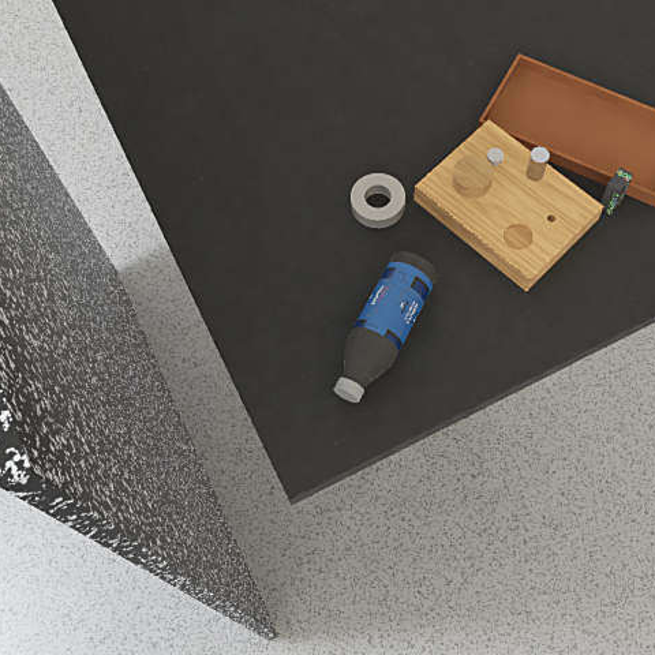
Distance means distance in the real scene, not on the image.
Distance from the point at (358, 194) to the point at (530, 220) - 8 inches
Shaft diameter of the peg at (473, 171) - 2 inches
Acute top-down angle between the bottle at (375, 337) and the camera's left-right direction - 62 deg
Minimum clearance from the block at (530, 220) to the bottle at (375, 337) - 3 inches
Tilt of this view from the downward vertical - 24 deg
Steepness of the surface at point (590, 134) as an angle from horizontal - 0 deg
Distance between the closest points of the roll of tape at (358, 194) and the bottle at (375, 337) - 2 inches
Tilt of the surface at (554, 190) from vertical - 90 deg
